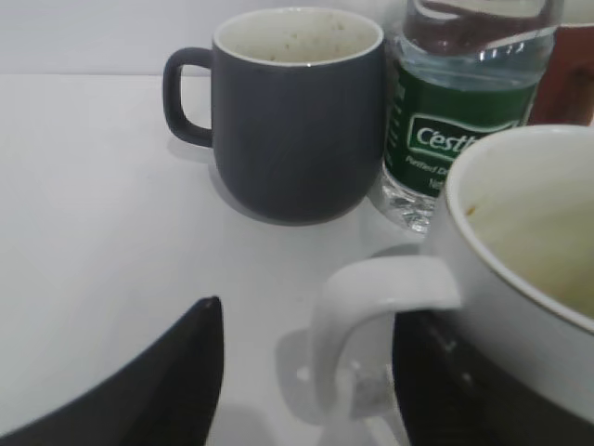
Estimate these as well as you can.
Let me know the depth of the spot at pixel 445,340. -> 9.3 cm
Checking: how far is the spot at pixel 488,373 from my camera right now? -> 8.2 cm
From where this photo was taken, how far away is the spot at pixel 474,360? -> 8.6 cm
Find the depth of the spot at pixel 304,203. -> 21.7 cm
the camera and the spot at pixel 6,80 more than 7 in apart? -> Yes
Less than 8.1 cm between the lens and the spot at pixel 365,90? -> No
